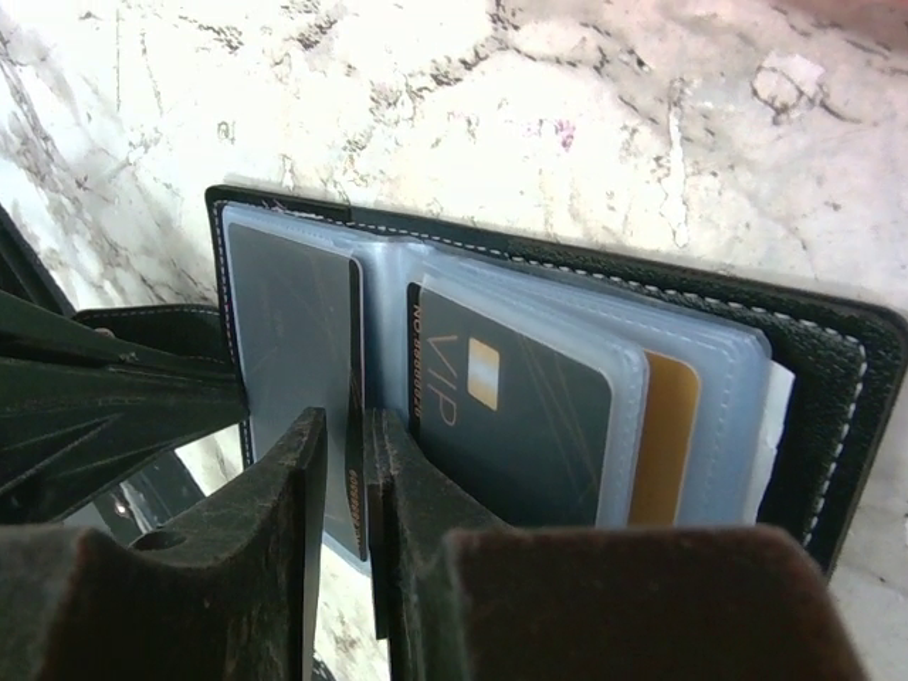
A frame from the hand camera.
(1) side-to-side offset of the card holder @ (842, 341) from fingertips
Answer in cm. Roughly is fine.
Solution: For the card holder @ (842, 341): 7 cm to the right.
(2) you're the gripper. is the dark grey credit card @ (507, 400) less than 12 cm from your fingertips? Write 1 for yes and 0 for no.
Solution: 1
